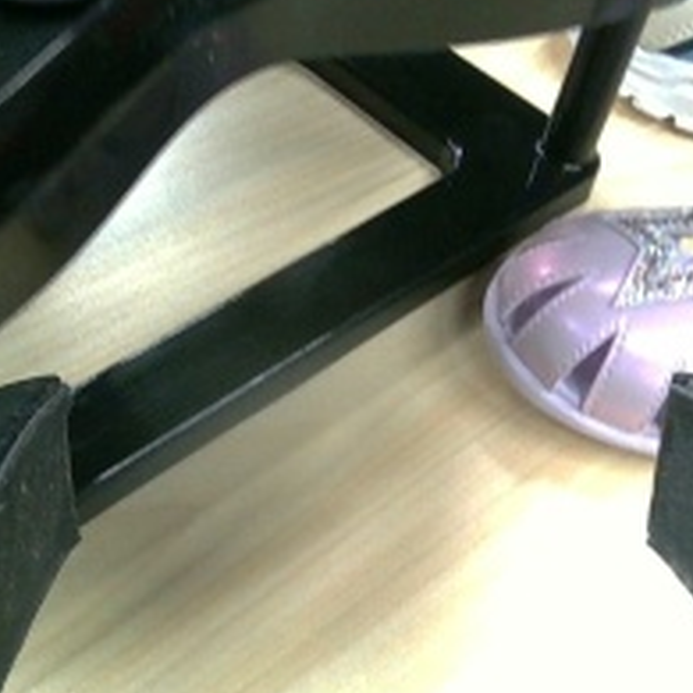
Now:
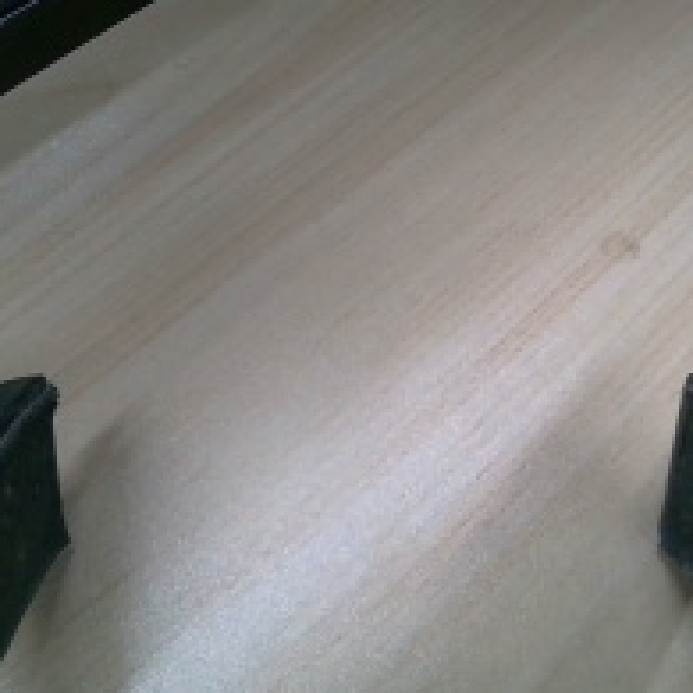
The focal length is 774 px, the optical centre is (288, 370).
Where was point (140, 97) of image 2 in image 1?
[205, 526]
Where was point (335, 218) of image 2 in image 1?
[333, 666]
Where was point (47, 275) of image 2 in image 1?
[117, 686]
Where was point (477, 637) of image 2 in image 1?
out of view
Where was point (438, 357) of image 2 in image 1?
out of view
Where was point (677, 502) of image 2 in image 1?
on the gripper
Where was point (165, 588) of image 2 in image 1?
out of view
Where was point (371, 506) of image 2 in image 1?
out of view
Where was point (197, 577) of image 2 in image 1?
out of view
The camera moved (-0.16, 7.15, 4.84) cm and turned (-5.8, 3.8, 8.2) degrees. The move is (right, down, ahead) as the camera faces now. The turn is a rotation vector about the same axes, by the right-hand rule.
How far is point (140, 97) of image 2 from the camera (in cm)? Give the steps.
Match in image 1: (205, 526)
Lens distortion: small
Without the rotation = (205, 526) rotated by (5.8, -3.8, -8.2) degrees = (172, 461)
Parallax in y = 461 - 97 = 364 px
Pixels from centre = 461 - 370 = 91 px
Depth = (focal length * move down - pixels from centre * move ahead) / parallax = (774 * 7.15 - 91 * 4.84) / 364 = (5534.1 - 440.44) / 364 = 5093.66 / 364 = 14.0 cm
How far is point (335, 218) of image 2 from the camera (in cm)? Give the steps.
Match in image 1: (333, 666)
Lens distortion: small
Without the rotation = (333, 666) rotated by (5.8, -3.8, -8.2) degrees = (316, 573)
Parallax in y = 573 - 218 = 355 px
Pixels from centre = 573 - 370 = 203 px
Depth = (focal length * move down - pixels from centre * move ahead) / parallax = (774 * 7.15 - 203 * 4.84) / 355 = (5534.1 - 982.52) / 355 = 4551.58 / 355 = 12.8 cm
